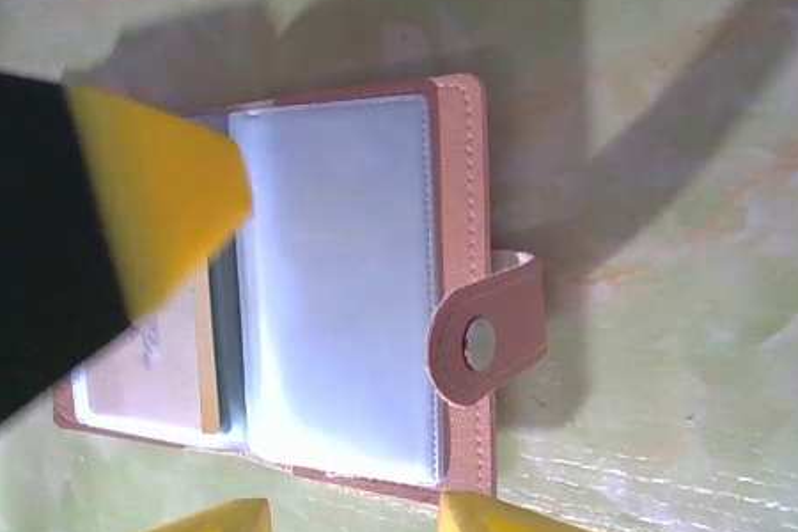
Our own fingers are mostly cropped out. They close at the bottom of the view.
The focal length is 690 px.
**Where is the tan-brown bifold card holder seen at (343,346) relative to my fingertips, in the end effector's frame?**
0.2 centimetres left, then 2.3 centimetres down, then 8.2 centimetres forward.

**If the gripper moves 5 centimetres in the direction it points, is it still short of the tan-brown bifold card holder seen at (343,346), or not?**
Yes.

